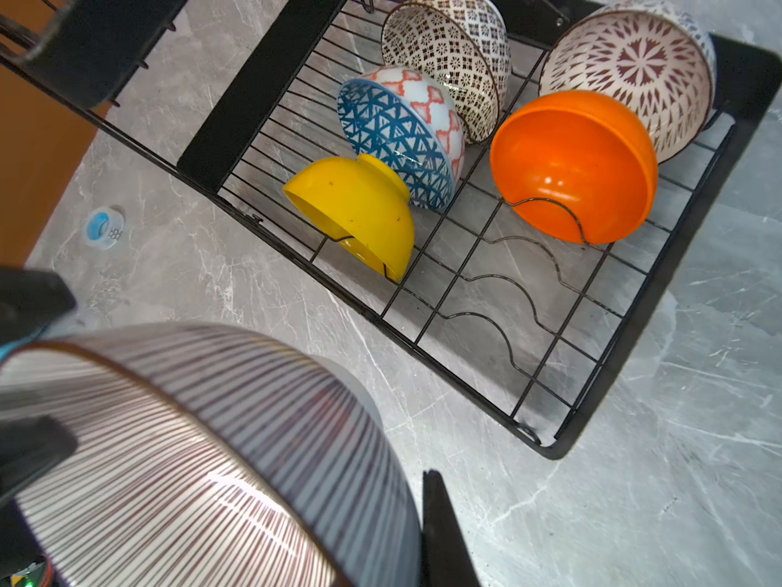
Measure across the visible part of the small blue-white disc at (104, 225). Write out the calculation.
Real size ≈ 5.1 cm
Endpoints: (94, 246), (113, 208)
Size in the image = √((113 - 94)² + (246 - 208)²) = 42 px
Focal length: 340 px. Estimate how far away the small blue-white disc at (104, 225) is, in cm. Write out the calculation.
Distance from the camera = focal length · real size / size in the image = 340 · 5.1 / 42 = 41.3 cm
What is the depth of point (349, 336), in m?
0.325
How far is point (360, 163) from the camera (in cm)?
24.7
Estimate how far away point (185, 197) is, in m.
0.417
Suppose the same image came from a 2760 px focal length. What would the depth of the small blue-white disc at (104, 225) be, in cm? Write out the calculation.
Distance from the camera = focal length · real size / size in the image = 2760 · 5.1 / 42 = 335.1 cm
